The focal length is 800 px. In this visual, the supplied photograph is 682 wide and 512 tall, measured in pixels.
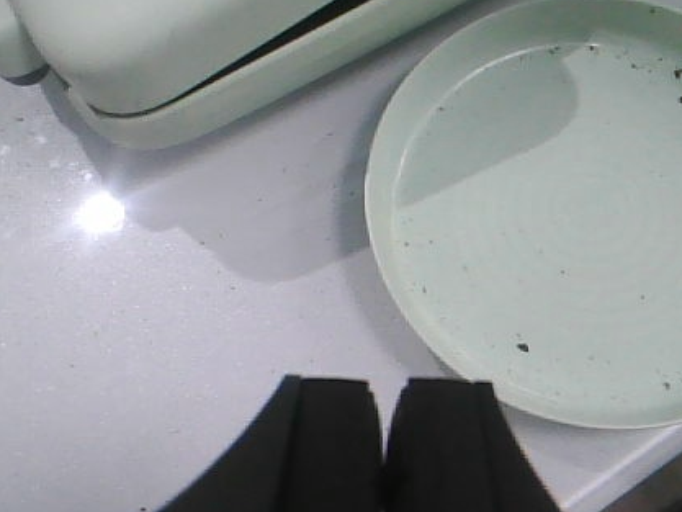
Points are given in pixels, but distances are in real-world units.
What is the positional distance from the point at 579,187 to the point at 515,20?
0.08 metres

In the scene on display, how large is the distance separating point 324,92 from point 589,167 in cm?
12.0

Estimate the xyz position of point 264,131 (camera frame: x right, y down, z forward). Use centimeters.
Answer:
(-3.3, -5.4, 35.3)

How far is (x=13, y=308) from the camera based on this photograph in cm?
33.4

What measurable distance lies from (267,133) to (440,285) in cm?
10.3

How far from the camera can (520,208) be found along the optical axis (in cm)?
32.5

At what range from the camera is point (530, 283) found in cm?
31.4

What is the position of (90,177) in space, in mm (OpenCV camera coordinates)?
(-107, -34, 352)

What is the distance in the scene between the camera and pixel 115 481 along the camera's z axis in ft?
1.01

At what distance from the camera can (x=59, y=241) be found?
0.34 metres

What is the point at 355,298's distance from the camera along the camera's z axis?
0.32 metres

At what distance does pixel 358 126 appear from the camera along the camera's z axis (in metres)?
0.35

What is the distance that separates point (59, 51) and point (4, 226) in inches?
4.28

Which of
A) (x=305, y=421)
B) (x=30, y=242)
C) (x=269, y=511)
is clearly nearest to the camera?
(x=269, y=511)

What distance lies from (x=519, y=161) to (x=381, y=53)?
0.268 feet

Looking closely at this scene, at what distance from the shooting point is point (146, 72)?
270mm

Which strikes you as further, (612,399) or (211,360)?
(211,360)

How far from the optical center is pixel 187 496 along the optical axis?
0.263 ft

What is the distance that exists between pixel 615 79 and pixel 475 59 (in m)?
0.06

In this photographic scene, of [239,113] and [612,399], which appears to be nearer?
[612,399]

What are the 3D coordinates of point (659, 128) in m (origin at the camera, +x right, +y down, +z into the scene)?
(0.134, -0.054, 0.331)

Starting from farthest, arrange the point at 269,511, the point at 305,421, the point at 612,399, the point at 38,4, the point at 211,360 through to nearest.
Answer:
the point at 211,360 → the point at 612,399 → the point at 38,4 → the point at 305,421 → the point at 269,511

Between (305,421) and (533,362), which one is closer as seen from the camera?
(305,421)
